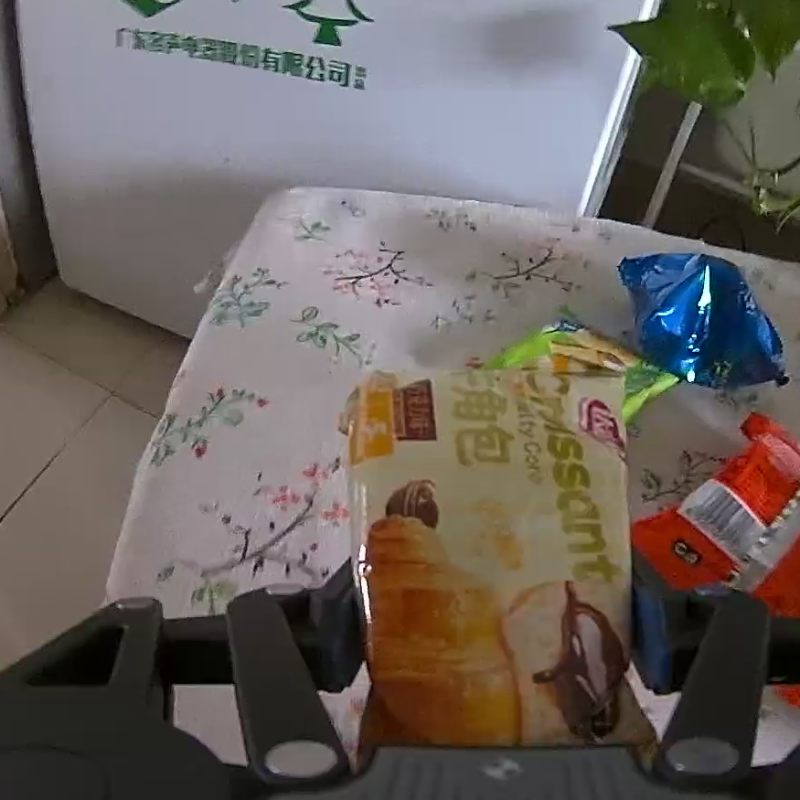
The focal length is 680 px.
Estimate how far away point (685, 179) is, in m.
0.662
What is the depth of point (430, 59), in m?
0.369
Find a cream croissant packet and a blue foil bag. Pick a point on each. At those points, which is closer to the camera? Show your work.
Cream croissant packet: pixel (486, 483), depth ≈ 13.0 cm
Blue foil bag: pixel (699, 317), depth ≈ 29.5 cm
Comparison: 13.0 < 29.5
Closer to the camera: cream croissant packet
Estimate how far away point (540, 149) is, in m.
0.392
